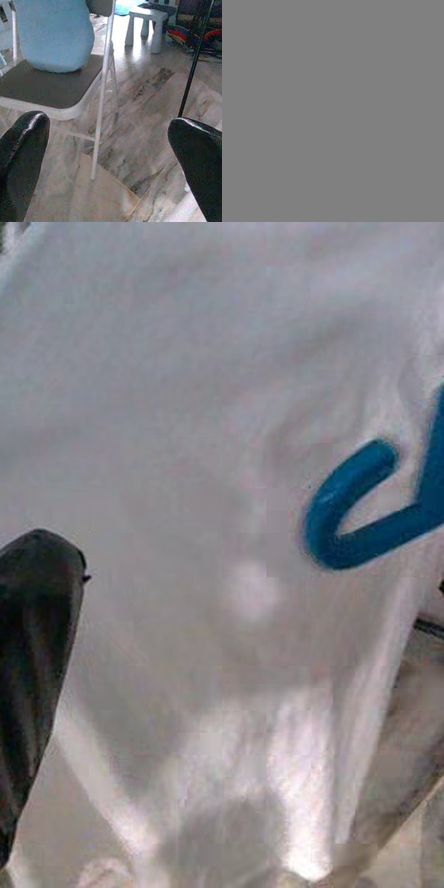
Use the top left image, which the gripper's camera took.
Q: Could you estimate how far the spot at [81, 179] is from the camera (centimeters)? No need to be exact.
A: roughly 79 centimeters
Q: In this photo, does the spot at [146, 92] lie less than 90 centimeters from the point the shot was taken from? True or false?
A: false
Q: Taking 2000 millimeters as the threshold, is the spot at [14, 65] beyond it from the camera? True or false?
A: false
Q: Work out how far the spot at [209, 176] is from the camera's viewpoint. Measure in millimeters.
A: roughly 75 millimeters
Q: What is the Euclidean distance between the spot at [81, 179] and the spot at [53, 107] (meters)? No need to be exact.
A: roughly 0.40 meters
